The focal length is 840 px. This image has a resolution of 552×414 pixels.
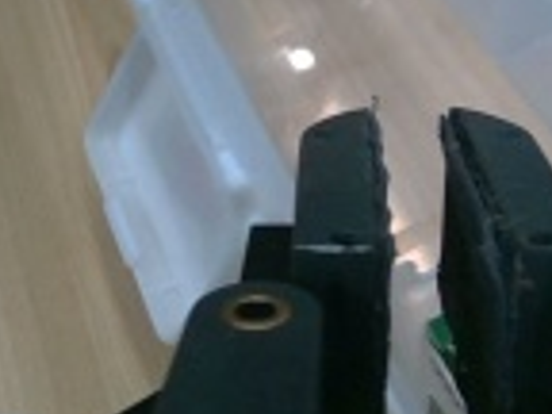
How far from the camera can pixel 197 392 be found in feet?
0.21

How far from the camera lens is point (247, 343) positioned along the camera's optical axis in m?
0.07

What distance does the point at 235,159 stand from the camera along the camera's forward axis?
16.5cm

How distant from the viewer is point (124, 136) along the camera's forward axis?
22.2cm

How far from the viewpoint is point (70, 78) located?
308 millimetres

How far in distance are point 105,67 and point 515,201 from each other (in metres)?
0.25

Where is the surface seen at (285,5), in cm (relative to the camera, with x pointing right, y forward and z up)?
(0.4, 31.3, 7.7)

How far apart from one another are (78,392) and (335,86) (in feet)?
0.42

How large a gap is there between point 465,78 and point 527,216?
0.21 metres

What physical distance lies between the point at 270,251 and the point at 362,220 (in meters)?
0.01

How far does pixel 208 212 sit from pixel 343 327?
0.11m

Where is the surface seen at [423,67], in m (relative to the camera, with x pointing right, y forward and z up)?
(0.053, 0.290, 0.050)

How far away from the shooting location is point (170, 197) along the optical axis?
7.98 inches

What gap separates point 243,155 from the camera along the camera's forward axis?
165 mm

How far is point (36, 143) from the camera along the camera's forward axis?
0.965ft

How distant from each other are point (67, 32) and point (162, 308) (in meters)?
0.16

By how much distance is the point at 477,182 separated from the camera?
8.9cm

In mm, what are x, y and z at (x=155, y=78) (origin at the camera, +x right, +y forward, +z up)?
(-30, 209, 32)
